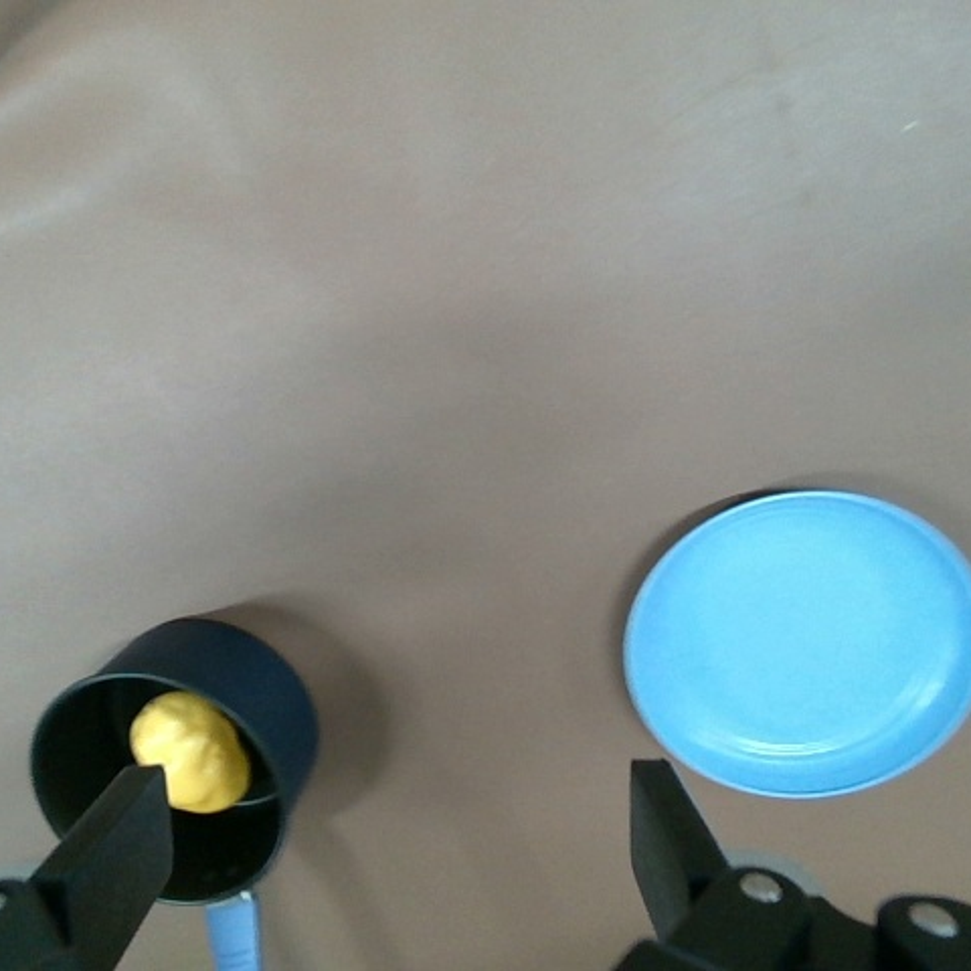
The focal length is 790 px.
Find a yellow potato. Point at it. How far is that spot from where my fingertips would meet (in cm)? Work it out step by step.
Where the fingertips would meet: pixel (400, 773), depth ≈ 16.4 cm
Yellow potato: pixel (179, 733), depth ≈ 50.3 cm
Ahead = object depth - fingertip depth = 50.3 - 16.4 = 33.9 cm
Right of the fingertips ≈ -16.5 cm
Down from the fingertips ≈ 9.8 cm
Distance = √(ahead² + right² + down²) = √(33.9² + (-16.5)² + 9.8²) = 39.0 cm
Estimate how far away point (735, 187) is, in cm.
40.7
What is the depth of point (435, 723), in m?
0.531
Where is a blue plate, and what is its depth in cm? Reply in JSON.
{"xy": [808, 636], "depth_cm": 46.3}
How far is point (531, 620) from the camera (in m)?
0.497
